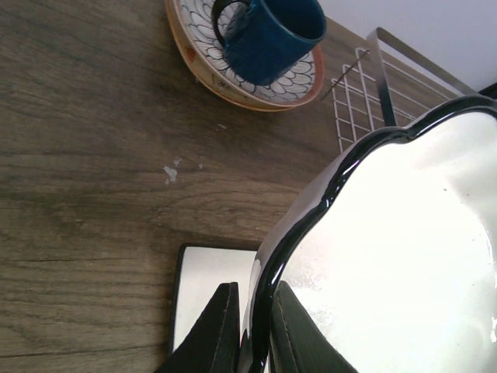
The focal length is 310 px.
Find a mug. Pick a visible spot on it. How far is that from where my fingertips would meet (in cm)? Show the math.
Where the fingertips would meet: pixel (253, 299), depth ≈ 9.5 cm
Mug: pixel (268, 35), depth ≈ 28.9 cm
Ahead = object depth - fingertip depth = 28.9 - 9.5 = 19.4 cm
Right of the fingertips ≈ 1.5 cm
Down from the fingertips ≈ -18.1 cm
Straight-line distance = √(ahead² + right² + down²) = √(19.4² + 1.5² + (-18.1)²) = 26.6 cm
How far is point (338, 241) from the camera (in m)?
0.104
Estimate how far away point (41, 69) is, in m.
0.254
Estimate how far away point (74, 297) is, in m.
0.214
